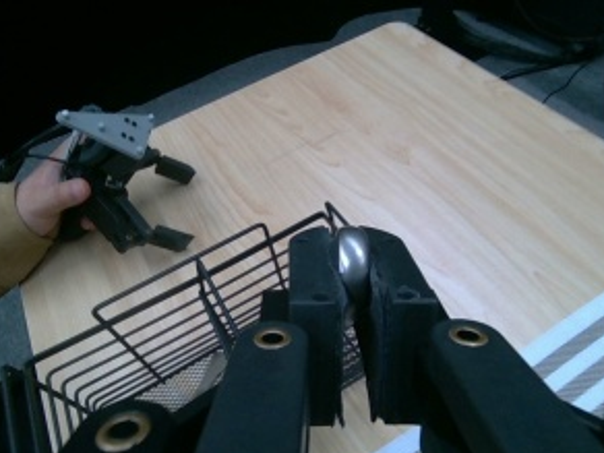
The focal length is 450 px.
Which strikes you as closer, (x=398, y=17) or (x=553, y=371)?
(x=553, y=371)

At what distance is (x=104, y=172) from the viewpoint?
40.7cm

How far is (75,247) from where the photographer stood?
1.553 ft

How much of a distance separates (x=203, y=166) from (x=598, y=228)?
0.411 metres

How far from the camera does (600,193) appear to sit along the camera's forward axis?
0.433 meters

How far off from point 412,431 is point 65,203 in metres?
0.341

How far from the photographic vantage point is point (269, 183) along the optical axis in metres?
0.497

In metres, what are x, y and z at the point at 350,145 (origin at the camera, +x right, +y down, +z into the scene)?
(0.056, -0.092, 0.517)

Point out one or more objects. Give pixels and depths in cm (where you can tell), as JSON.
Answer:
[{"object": "rack", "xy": [178, 325], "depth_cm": 40.1}, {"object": "knife", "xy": [352, 259]}]

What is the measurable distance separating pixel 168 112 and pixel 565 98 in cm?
133.0

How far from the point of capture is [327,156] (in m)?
0.511

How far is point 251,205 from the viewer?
0.481 m

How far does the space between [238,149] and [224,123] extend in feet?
0.189

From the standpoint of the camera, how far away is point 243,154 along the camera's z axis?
1.743ft

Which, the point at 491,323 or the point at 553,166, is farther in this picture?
the point at 553,166

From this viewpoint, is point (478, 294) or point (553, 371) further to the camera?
point (478, 294)

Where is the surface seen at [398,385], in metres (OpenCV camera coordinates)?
(0.017, 0.028, 0.078)

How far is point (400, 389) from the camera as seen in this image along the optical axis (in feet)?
0.256
